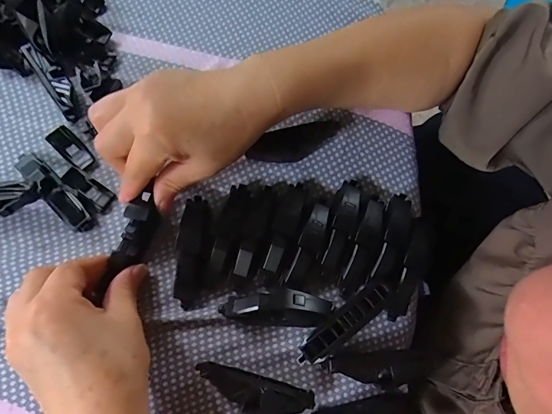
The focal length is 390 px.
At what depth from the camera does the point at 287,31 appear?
36.2 centimetres

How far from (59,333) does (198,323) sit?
9.2 cm

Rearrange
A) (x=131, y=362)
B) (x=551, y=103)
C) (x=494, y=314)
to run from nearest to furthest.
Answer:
(x=131, y=362) < (x=551, y=103) < (x=494, y=314)

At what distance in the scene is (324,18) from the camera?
0.365m

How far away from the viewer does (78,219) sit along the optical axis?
29.6 cm

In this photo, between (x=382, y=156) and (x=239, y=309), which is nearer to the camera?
(x=239, y=309)

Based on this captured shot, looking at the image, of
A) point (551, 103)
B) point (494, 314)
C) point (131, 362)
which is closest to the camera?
point (131, 362)

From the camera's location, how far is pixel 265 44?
0.357m

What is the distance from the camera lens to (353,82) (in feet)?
0.920

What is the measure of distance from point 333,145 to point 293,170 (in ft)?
0.131

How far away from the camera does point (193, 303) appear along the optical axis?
28.2 cm

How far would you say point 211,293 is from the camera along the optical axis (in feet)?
0.938

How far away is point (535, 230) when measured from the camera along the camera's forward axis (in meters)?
0.259

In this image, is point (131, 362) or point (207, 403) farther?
point (207, 403)

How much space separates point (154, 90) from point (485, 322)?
0.293 m

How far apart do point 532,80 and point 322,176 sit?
158mm

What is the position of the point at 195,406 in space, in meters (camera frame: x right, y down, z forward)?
(-0.055, 0.136, 0.262)

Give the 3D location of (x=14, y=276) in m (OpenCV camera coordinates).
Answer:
(-0.189, 0.051, 0.291)

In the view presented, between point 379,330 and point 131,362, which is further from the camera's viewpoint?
point 379,330

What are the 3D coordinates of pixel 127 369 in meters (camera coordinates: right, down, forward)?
(-0.081, 0.090, 0.215)

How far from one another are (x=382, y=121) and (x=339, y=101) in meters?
0.056

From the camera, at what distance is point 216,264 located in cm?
27.9

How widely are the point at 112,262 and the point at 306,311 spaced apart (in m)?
0.139
